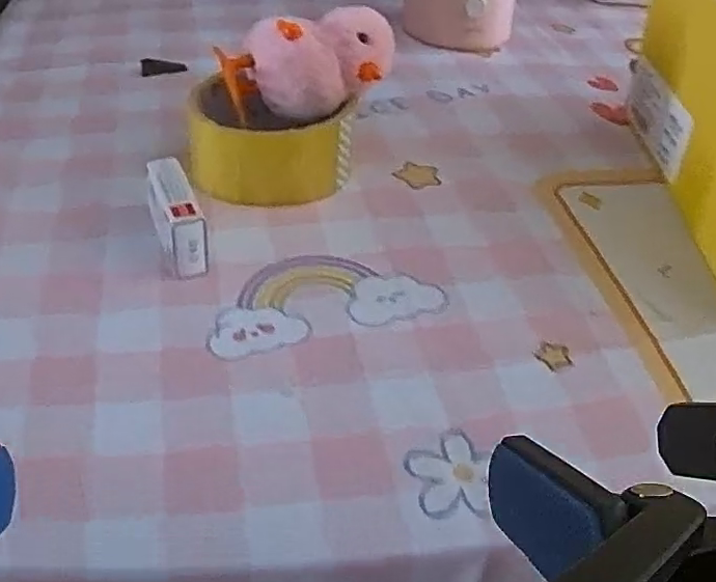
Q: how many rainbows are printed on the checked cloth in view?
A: There's one rainbow in view.
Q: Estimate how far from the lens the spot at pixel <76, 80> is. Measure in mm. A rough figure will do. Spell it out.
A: Four hundred eighty-three millimetres
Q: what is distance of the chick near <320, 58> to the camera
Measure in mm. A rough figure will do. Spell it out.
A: Three hundred fifty-eight millimetres
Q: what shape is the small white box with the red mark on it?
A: It's a thin rectangular box.
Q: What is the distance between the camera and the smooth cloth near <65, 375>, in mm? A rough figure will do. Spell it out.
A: Two hundred eighty-seven millimetres
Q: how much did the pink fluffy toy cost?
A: Can't tell its price from the photo.
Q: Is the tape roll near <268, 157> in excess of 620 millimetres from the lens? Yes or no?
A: No
